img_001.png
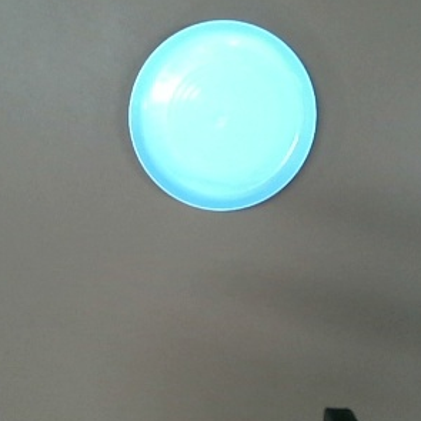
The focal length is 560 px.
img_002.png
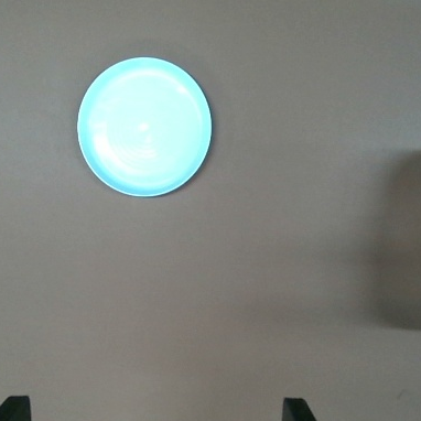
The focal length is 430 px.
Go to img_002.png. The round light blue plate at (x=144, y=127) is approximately 18.8 cm in width.
